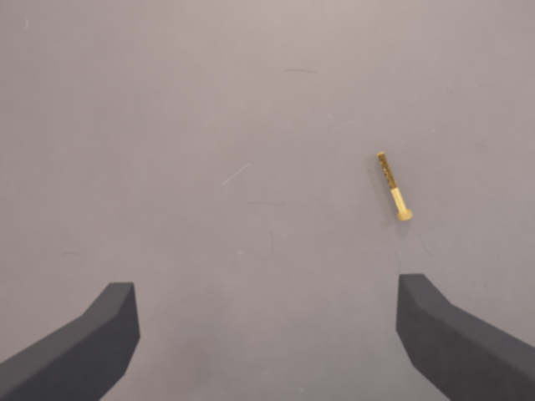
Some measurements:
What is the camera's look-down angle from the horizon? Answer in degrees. 72
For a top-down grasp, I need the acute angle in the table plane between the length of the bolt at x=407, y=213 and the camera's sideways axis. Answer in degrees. 66
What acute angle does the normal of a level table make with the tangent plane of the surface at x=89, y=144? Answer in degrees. 90
